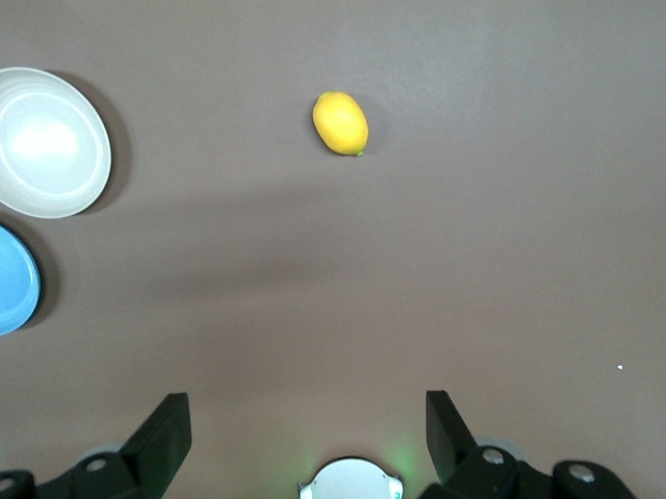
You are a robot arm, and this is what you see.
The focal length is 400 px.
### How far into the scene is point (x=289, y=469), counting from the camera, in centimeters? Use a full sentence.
In camera coordinates, point (x=289, y=469) has a depth of 74.1 cm.

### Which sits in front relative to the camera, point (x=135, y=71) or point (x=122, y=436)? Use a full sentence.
Looking at point (x=135, y=71) and point (x=122, y=436), the camera sits closer to point (x=135, y=71).

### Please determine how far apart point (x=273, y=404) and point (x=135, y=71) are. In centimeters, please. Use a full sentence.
Point (x=273, y=404) and point (x=135, y=71) sit about 56.2 cm from each other.

